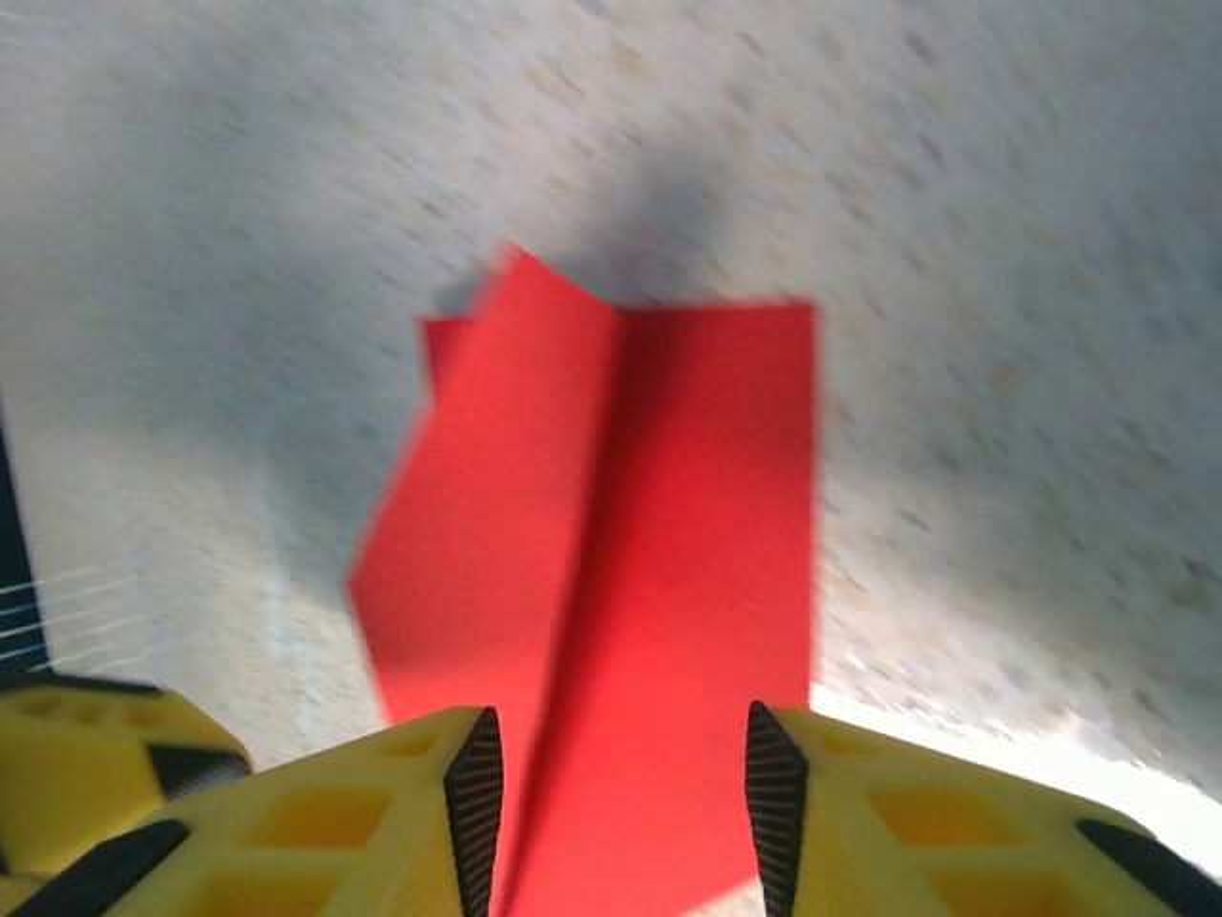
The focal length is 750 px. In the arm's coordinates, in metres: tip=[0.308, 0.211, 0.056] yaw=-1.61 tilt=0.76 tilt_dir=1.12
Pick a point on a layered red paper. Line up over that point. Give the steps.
Layered red paper: at (587, 558)
Spot straight below the gripper: (803, 631)
Gap right in the picture ≈ -0.047 m
Gap up in the picture ≈ 0.005 m
Picture right, in the arm's axes = (cos(yaw), sin(yaw)) = (cos(-1.61), sin(-1.61)) = (-0.039, -0.999)
Picture up, in the arm's axes = (-sin(yaw), cos(yaw)) = (0.999, -0.039)
Move = gap right * picture right + gap up * picture up = -0.047 * (-0.039, -0.999) + 0.005 * (0.999, -0.039) = (0.007, 0.047) m
Target = tip + move = (0.308, 0.211) + (0.007, 0.047) = (0.315, 0.258) m
Length of the move = sqrt(0.007^2 + 0.047^2) = 0.048 m
Lined up already (within 0.02 m)? 0.048 >= 0.02, so no
